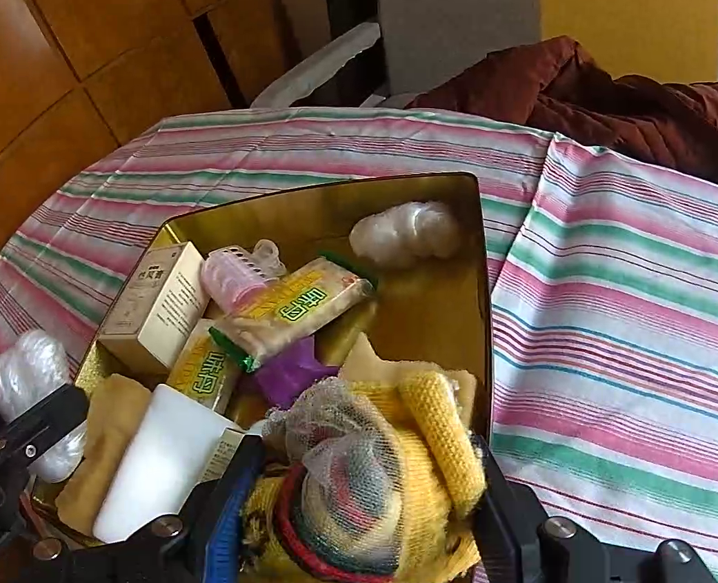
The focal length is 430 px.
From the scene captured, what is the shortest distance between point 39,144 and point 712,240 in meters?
1.122

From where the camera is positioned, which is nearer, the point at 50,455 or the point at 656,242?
the point at 50,455

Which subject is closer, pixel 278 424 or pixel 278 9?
pixel 278 424

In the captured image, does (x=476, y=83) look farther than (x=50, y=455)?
Yes

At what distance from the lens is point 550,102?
1.491 feet

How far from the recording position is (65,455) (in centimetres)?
14.4

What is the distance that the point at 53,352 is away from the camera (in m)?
0.149

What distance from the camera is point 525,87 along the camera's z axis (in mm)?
455

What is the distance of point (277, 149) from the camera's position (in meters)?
0.492

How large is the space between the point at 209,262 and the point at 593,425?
0.959 ft

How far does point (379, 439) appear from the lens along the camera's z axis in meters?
0.085

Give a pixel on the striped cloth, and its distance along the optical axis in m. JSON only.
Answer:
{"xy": [681, 367], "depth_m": 0.201}

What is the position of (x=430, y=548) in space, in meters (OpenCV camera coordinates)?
(0.016, 0.058, 0.083)

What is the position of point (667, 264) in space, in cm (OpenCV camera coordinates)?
(22.5, -2.6, 25.0)

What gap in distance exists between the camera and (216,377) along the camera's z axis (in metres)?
0.258

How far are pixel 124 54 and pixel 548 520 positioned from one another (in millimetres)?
1166

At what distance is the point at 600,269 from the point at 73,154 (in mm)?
1029

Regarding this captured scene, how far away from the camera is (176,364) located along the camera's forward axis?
0.275m
